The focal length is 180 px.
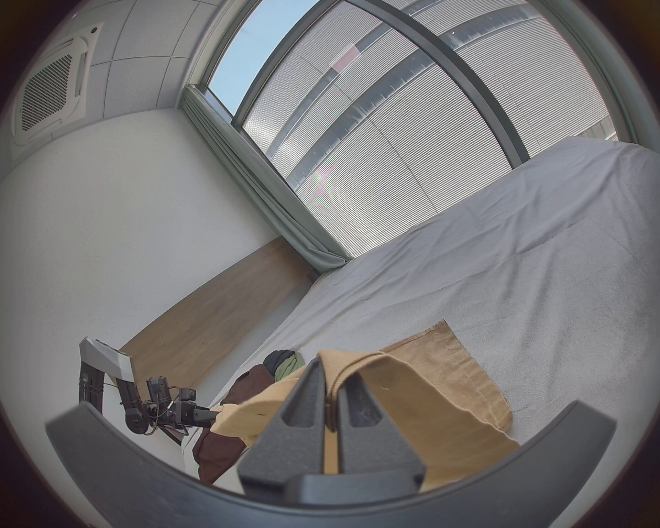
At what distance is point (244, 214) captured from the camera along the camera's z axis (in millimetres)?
1317

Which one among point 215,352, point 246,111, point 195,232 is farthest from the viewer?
point 246,111

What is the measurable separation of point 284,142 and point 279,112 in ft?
0.85

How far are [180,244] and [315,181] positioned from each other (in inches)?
40.35

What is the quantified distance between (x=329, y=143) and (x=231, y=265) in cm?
107.0

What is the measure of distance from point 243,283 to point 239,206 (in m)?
0.66

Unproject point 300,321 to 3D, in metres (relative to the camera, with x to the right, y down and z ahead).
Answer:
(-0.141, 0.278, 0.857)

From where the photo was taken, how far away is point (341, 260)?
1.32 metres

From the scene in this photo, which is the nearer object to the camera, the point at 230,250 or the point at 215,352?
the point at 215,352

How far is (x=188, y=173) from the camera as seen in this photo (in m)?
1.08

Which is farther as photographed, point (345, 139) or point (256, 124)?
point (256, 124)

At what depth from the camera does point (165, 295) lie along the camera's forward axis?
753mm

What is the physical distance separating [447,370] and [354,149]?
124.0 cm

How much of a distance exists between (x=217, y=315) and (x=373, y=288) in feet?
2.79

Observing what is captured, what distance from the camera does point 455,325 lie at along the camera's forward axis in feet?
0.92

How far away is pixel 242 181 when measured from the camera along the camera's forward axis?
4.193 feet

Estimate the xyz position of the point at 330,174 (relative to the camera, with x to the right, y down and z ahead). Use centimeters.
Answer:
(1.3, -64.7, 118.9)

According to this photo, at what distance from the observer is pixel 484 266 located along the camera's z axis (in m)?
0.34

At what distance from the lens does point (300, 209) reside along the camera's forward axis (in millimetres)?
1263

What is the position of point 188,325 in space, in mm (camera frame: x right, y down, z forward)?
(-742, 319, 761)

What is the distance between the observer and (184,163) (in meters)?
1.08

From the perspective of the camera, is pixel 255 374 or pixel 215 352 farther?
pixel 215 352

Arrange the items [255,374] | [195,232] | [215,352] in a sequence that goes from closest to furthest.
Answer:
[255,374] < [215,352] < [195,232]
